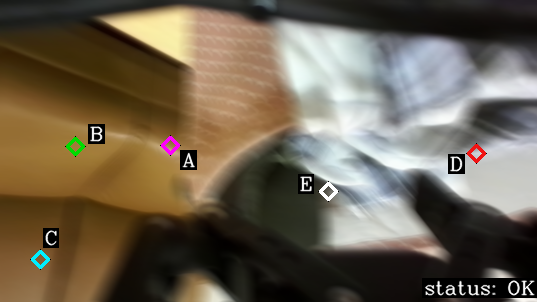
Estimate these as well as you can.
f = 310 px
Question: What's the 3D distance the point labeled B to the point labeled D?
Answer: 88.0 cm.

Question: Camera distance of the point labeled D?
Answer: 21.1 cm.

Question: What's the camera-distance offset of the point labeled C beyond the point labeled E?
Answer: 51.2 cm.

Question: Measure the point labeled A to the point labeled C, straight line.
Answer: 56.1 cm.

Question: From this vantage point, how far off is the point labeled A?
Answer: 88.8 cm.

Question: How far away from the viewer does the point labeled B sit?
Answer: 80.4 cm.

